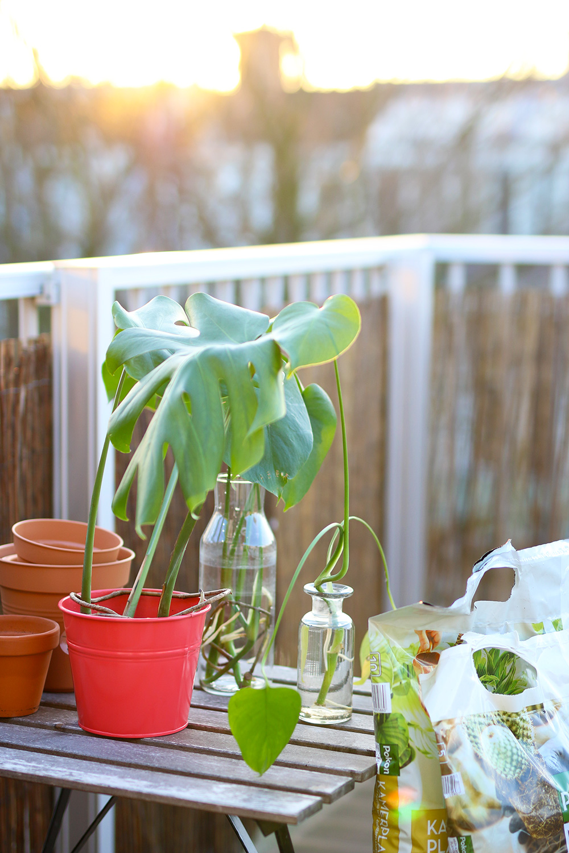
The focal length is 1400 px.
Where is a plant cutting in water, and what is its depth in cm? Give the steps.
Pixel: (283, 704)
Endpoints: (252, 769), (334, 359)
Size in the image = sqrt((334 - 252)**2 + (769 - 359)**2) = 418 px
Actual size ~ 35.5 cm
Depth = focal length * actual size / size in the image = 1400 * 35.5 / 418 = 118.9 cm
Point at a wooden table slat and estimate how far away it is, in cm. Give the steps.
Pixel: (223, 746)
Endpoints: (13, 718), (374, 769)
Size in the image = sqrt((374 - 13)**2 + (769 - 718)**2) = 365 px
Actual size ~ 33.6 cm
Depth = focal length * actual size / size in the image = 1400 * 33.6 / 365 = 128.9 cm
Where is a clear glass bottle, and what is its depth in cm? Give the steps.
Pixel: (247, 582)
Endpoints: (232, 692), (240, 477)
Size in the image = sqrt((240 - 232)**2 + (692 - 477)**2) = 215 px
Actual size ~ 23.0 cm
Depth = focal length * actual size / size in the image = 1400 * 23.0 / 215 = 149.8 cm
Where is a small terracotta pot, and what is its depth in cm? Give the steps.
Pixel: (62, 542)
Endpoints: (13, 538), (120, 546)
Size in the image = sqrt((120 - 13)**2 + (546 - 538)**2) = 107 px
Actual size ~ 11.7 cm
Depth = focal length * actual size / size in the image = 1400 * 11.7 / 107 = 153.1 cm
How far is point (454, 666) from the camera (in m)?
1.237
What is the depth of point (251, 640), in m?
1.479
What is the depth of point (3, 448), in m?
1.612
